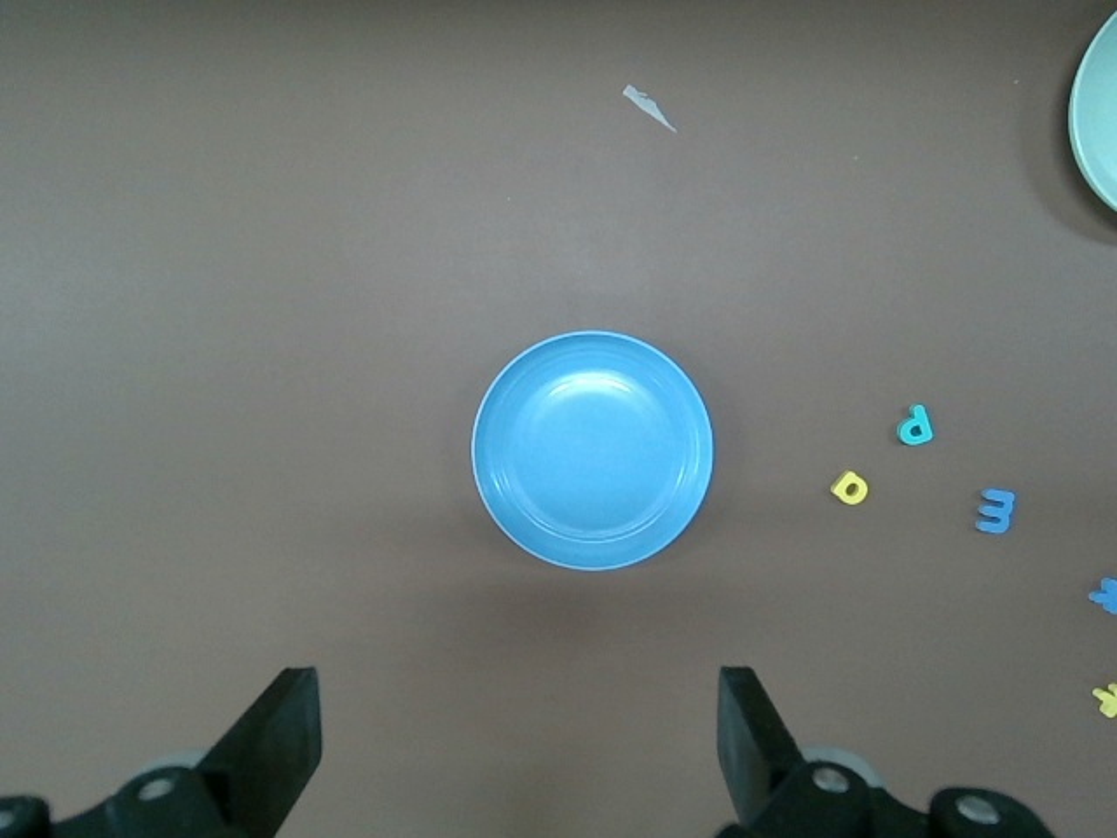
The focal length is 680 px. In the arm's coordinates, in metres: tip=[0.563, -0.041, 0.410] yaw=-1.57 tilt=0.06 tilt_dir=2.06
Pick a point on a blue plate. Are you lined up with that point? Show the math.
Blue plate: at (590, 428)
Where the gripper would land: (578, 443)
Offset right in the image ≈ 0.011 m
Offset up in the image ≈ 0.012 m
Image right, in the arm's axes = (cos(yaw), sin(yaw)) = (cos(-1.57), sin(-1.57)) = (0.001, -1.000)
Image up, in the arm's axes = (-sin(yaw), cos(yaw)) = (1.000, 0.001)
Move = offset right × image right + offset up × image up = 0.011 × (0.001, -1.000) + 0.012 × (1.000, 0.001) = (0.012, -0.011) m
Goal = tip + move = (0.563, -0.041) + (0.012, -0.011) = (0.575, -0.052) m
Length of the move = √(0.012² + (-0.011)²) = 0.016 m
Lined up (within 0.02 m)? 0.016 < 0.02, so yes
